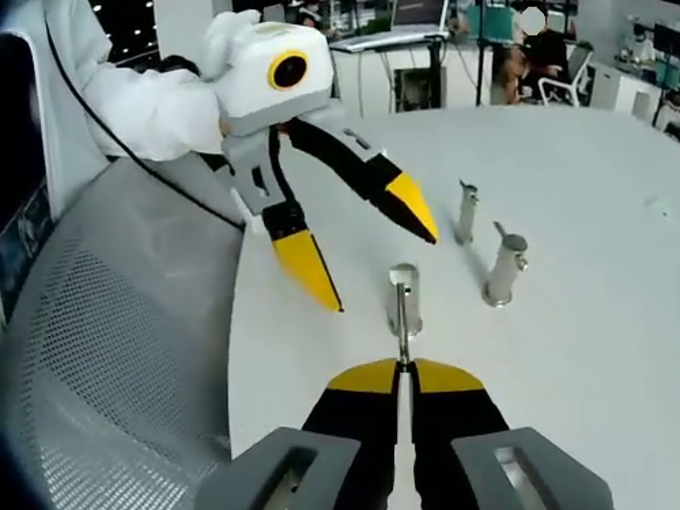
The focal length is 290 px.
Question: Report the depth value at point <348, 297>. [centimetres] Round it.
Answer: around 25 centimetres

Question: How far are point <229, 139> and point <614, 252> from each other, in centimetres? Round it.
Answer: around 38 centimetres

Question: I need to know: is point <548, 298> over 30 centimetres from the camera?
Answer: no

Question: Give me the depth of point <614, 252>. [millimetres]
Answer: around 210 millimetres

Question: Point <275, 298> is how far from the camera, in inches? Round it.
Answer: around 10 inches

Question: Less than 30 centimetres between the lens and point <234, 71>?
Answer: yes

